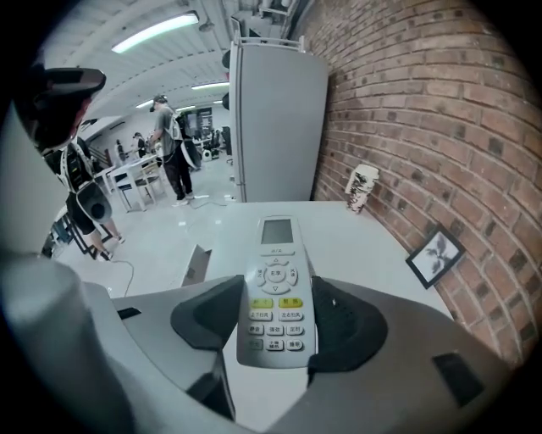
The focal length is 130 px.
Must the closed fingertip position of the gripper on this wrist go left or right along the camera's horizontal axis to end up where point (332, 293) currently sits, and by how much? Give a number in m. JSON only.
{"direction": "right", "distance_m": 0.040}

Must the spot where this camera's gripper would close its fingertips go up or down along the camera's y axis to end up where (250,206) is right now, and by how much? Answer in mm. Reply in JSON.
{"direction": "up", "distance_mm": 88}

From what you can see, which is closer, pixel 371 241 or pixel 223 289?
pixel 223 289

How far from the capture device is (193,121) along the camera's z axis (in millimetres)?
4187

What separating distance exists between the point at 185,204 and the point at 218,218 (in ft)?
2.471

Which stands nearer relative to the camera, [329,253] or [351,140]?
[329,253]

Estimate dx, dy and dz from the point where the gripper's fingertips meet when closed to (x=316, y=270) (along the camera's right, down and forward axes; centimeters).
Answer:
(9.4, 7.1, 16.3)

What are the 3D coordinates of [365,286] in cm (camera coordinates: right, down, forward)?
(19.6, 15.7, 23.3)

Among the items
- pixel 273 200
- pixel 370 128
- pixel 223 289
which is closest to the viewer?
pixel 223 289

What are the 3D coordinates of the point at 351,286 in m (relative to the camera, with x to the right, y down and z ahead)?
(0.047, 0.045, 0.068)

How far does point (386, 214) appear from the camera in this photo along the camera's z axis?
0.398 m

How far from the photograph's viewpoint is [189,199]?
6.202 feet

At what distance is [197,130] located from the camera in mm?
4425

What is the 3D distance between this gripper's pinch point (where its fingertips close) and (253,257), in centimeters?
2.3

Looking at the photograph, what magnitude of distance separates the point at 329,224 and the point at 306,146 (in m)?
0.545

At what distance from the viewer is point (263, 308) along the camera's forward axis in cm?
7.6

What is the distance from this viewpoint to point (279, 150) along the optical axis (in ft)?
2.318

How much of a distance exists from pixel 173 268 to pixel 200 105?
6275 millimetres

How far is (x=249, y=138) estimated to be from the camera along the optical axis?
636 mm

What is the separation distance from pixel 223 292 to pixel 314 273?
0.789ft

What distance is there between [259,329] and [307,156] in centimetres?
84.6

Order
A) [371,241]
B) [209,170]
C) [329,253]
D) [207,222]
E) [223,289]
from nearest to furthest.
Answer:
[223,289]
[329,253]
[371,241]
[207,222]
[209,170]

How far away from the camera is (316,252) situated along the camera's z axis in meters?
0.313

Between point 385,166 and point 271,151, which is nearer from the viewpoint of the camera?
point 385,166

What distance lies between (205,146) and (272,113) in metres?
5.120

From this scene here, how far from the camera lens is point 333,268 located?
27.4 centimetres

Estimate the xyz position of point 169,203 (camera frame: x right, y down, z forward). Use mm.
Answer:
(-1794, -200, 1768)
